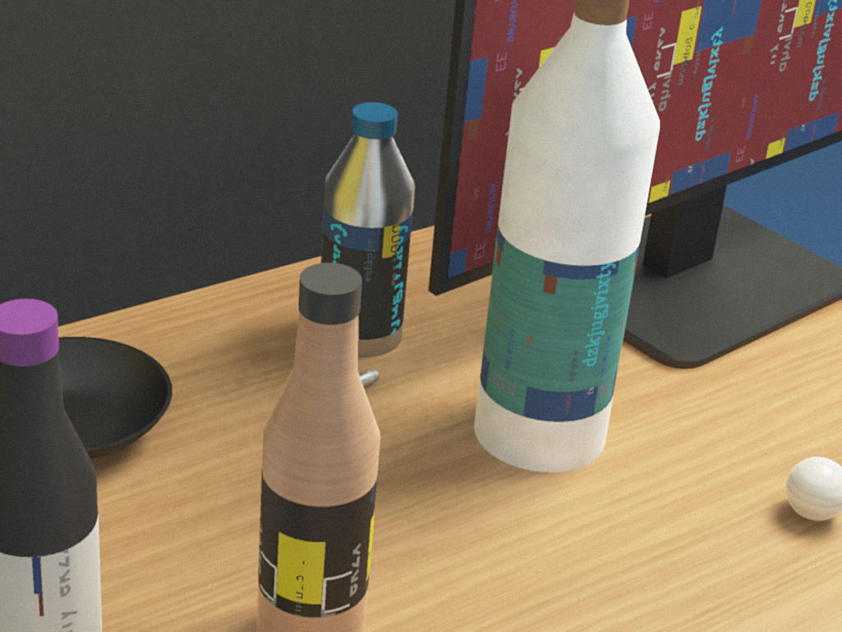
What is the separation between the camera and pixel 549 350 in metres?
0.99

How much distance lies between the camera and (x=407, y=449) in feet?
3.46

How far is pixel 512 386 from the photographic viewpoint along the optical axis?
1.02m

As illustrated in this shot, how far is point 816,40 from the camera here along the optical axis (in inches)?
47.94

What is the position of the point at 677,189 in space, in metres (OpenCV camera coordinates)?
(0.188, -0.093, 1.185)

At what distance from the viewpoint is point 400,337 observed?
3.802ft

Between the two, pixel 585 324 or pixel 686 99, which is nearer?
pixel 585 324

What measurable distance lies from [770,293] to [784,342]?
55 mm

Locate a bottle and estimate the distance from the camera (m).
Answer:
[319,470], 0.803 m

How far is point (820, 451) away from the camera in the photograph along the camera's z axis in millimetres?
1088

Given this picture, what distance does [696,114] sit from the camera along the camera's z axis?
1158 mm

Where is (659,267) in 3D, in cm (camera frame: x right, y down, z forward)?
(18.4, -3.8, 125.1)

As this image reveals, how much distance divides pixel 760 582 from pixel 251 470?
1.054 ft

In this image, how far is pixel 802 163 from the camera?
9.737 ft

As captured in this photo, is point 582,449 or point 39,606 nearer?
point 39,606

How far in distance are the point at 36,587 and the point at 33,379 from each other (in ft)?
0.36

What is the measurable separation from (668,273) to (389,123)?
0.969 ft

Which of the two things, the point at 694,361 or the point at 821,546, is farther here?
the point at 694,361
